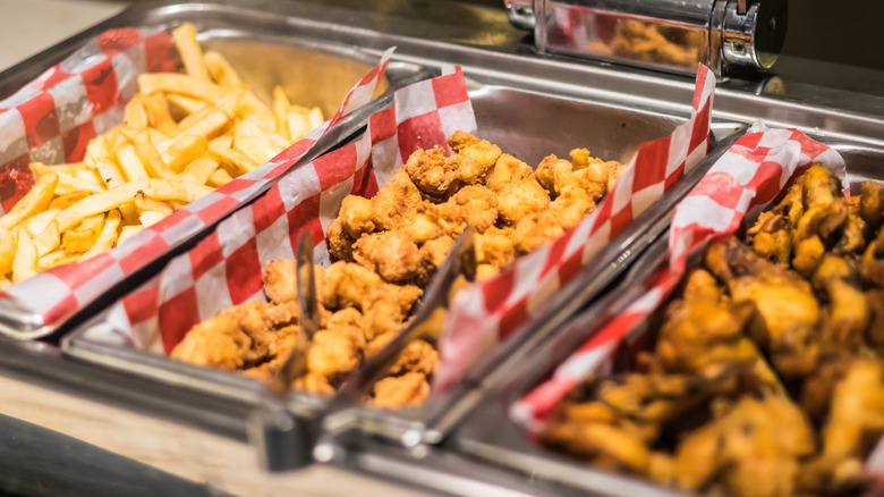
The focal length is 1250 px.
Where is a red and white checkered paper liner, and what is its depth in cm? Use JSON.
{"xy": [286, 219], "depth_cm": 89.9}
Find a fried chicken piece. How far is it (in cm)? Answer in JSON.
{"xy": [771, 304], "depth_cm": 73.1}
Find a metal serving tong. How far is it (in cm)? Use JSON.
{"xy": [272, 409], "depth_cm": 66.9}
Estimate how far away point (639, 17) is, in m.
0.982
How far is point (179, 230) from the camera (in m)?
0.846
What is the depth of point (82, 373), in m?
0.741
